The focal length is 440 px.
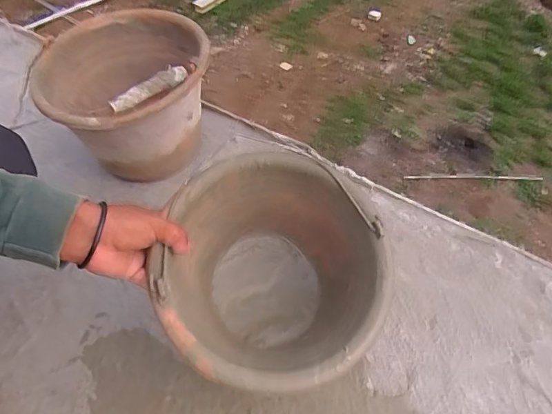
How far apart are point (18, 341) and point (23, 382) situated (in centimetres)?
6.0

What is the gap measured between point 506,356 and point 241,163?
1.378 ft

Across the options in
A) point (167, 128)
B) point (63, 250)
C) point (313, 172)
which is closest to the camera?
point (63, 250)

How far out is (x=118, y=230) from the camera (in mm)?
410

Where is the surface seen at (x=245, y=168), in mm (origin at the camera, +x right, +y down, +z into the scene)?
(-36, -45, 508)

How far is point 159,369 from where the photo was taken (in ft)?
1.90

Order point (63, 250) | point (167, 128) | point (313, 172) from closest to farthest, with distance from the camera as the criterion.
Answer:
point (63, 250) < point (313, 172) < point (167, 128)

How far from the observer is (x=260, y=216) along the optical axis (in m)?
0.60

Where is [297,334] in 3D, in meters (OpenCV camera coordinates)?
(0.027, 0.160, 0.554)

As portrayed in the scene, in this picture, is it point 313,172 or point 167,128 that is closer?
point 313,172

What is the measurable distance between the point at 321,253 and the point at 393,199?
0.650 feet

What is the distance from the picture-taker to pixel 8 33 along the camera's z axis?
108.5cm

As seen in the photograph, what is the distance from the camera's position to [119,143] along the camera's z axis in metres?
0.69

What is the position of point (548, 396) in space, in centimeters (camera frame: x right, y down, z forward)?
(33.1, 23.0, 53.4)

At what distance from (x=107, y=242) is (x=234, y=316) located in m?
0.23

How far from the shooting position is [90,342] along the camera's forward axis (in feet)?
2.01

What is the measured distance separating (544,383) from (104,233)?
0.55m

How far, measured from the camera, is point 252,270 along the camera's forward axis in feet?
2.03

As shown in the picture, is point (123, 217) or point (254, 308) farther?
point (254, 308)

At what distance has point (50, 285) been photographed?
673 mm

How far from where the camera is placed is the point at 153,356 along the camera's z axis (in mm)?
593

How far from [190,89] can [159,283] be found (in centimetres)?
35.0

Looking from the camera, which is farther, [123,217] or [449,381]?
[449,381]
